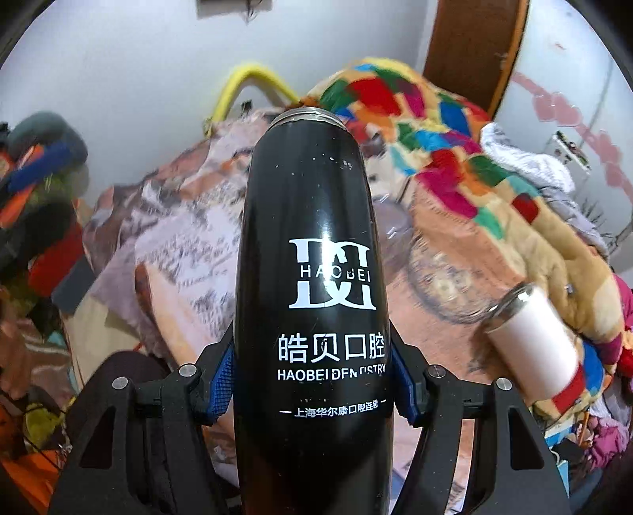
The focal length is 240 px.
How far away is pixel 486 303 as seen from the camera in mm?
255

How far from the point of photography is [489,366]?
0.214 meters

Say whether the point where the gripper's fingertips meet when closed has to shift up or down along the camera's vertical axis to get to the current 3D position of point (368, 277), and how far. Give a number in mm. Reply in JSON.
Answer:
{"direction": "up", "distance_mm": 31}

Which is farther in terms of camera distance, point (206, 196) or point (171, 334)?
point (206, 196)

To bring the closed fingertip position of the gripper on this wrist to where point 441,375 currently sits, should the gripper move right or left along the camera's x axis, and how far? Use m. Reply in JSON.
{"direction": "right", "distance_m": 0.045}

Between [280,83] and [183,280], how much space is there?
133.0 cm

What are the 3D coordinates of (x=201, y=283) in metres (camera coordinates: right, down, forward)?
(-0.132, 0.026, 0.280)

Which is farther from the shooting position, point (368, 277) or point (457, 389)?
point (368, 277)

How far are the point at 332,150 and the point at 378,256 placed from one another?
5.2cm

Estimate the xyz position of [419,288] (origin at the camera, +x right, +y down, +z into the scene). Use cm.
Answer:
(13.2, 3.2, 27.0)

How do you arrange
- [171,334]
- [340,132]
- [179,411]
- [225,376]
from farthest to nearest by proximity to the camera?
[171,334], [340,132], [225,376], [179,411]

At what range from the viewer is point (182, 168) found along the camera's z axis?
1.542 ft

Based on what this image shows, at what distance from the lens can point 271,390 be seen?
67mm

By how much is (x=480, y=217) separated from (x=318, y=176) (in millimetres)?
533

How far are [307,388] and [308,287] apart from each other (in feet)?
0.103

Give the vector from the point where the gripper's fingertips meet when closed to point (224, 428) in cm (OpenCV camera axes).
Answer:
(-8.9, 13.7, 7.1)

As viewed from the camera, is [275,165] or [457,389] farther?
[275,165]

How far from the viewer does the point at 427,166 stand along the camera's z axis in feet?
1.830

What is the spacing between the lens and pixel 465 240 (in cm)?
38.5

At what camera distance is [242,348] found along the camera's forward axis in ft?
0.259

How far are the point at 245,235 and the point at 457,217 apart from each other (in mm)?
466

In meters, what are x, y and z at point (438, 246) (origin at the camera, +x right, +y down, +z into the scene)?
(0.228, -0.028, 0.389)

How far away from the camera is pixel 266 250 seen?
85 mm

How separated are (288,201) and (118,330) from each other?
61.2 cm

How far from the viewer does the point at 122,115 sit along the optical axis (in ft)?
2.325

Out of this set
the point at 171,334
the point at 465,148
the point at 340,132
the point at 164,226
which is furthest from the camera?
the point at 465,148

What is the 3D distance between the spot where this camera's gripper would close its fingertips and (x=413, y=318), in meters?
0.172
